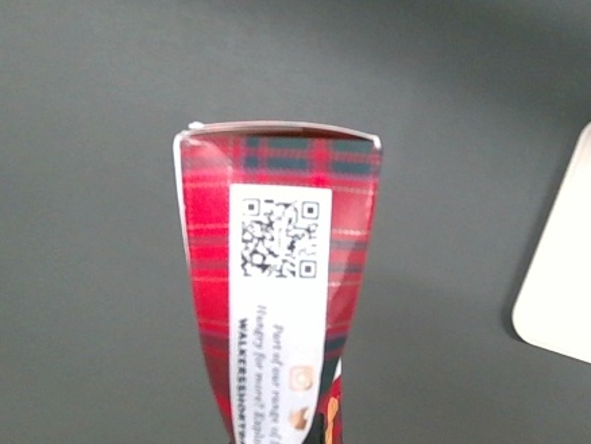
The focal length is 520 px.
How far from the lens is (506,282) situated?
0.581 metres

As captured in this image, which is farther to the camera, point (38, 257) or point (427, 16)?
point (38, 257)

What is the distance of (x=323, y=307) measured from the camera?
0.098 meters

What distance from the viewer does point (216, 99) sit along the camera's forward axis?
1.950 ft

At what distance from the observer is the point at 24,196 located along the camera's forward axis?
62.1 centimetres

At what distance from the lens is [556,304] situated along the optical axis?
57.7cm

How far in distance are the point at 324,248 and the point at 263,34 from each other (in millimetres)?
531

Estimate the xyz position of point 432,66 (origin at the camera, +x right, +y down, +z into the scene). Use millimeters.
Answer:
(148, -166, 572)

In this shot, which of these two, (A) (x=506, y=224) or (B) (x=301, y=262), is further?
(A) (x=506, y=224)

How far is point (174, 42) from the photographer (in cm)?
59.4

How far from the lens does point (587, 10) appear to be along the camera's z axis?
0.555m

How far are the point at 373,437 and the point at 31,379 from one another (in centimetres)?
42.4

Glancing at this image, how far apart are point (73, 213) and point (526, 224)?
517 mm

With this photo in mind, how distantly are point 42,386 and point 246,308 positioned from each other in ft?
2.117

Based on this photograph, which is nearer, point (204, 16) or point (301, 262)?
point (301, 262)

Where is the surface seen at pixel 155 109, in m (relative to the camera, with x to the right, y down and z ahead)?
(-0.155, -0.123, 0.601)

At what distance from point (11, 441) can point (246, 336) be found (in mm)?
697

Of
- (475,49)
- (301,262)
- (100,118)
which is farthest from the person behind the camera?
(100,118)

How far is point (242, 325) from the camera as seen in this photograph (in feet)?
0.323

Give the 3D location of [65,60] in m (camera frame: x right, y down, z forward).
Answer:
(-0.255, -0.178, 0.605)

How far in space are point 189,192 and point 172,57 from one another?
0.537 metres

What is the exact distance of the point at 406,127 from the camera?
1.901 feet

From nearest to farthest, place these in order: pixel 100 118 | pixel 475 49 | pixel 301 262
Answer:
pixel 301 262, pixel 475 49, pixel 100 118
